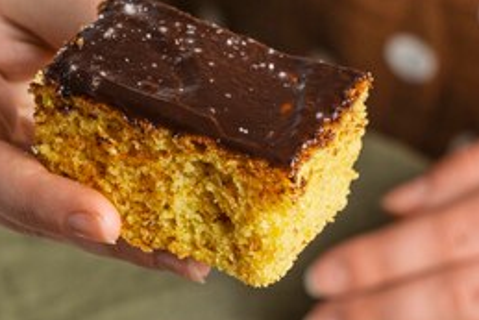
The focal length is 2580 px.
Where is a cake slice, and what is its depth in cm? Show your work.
Location: (202, 135)
Endpoints: (39, 73), (346, 195)
Apparent span = sqrt((346 - 39)^2 + (195 - 73)^2) = 330 px
True span: about 7.5 cm
Distance = focal length * true span / apparent span = 2580 * 7.5 / 330 = 58.6 cm
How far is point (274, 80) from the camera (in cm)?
58.2
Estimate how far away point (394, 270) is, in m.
0.784
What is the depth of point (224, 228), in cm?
60.1
